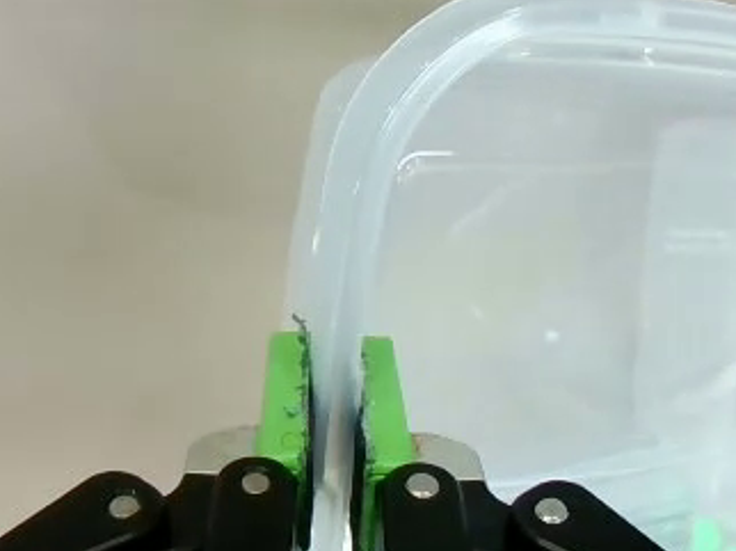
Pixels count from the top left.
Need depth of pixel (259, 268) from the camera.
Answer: 36.3 centimeters
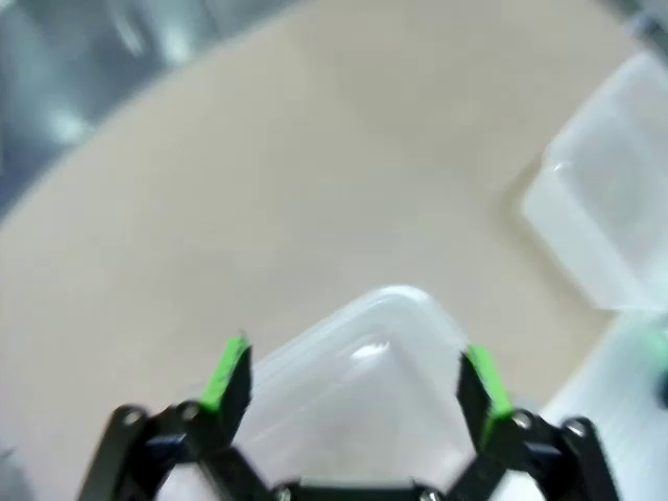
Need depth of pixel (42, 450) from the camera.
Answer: 31.0 centimeters
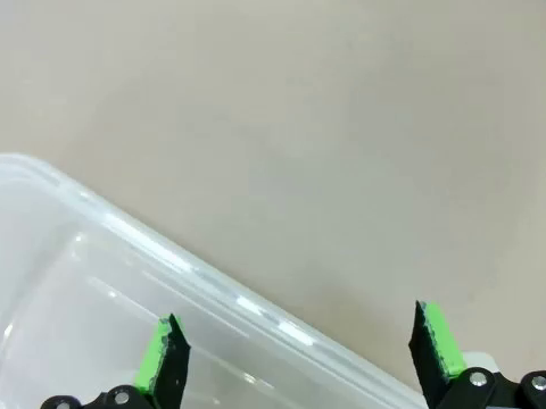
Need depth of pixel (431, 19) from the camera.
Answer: 27.9 centimeters
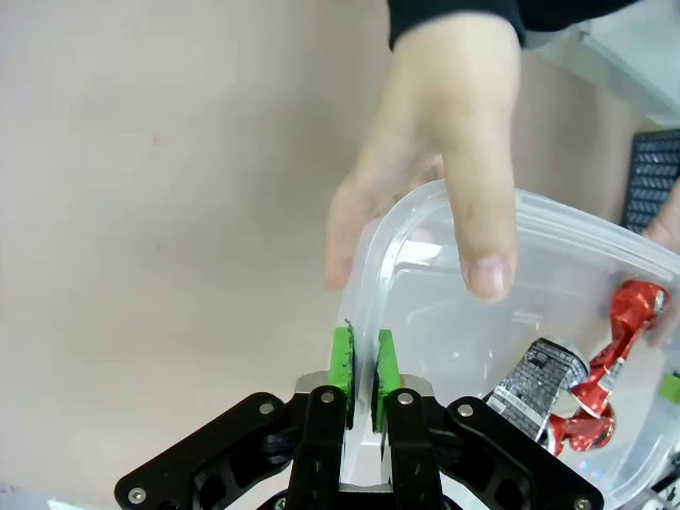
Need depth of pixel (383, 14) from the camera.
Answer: 31.9 centimeters
